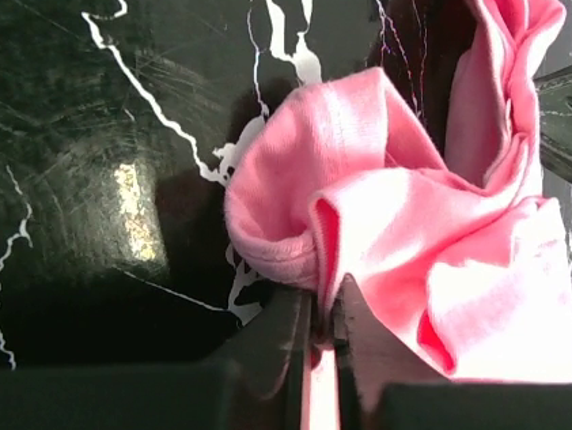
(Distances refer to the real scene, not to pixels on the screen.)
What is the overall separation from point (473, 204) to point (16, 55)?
122 millimetres

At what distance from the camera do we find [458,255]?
15.2 centimetres

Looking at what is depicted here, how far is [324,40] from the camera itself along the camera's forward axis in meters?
0.155

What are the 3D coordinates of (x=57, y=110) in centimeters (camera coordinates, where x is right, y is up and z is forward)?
(-4.1, 1.9, 10.0)

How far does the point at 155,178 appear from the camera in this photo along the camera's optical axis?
11.7cm

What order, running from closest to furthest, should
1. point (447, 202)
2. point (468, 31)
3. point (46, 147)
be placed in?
point (46, 147), point (447, 202), point (468, 31)

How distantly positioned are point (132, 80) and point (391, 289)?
8.5cm

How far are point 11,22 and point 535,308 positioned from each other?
0.159m

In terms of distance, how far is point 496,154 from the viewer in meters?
0.179

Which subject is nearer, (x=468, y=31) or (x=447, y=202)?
(x=447, y=202)

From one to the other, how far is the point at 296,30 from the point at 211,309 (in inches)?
3.08

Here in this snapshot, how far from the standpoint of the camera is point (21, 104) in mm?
95

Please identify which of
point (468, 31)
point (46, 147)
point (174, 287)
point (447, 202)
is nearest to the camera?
point (46, 147)

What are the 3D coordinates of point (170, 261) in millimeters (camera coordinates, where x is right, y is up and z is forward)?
(-26, -11, 122)

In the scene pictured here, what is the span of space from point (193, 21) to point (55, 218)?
53 mm

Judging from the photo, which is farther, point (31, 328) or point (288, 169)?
point (288, 169)

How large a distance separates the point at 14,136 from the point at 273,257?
59 millimetres

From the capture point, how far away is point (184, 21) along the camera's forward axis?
4.66 inches

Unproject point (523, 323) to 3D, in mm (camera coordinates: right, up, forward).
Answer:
(75, -34, 161)

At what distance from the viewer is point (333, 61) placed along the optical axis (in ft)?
0.522

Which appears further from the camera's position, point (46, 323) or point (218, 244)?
point (218, 244)

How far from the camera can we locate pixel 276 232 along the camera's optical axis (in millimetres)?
137

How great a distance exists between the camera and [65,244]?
10.3cm
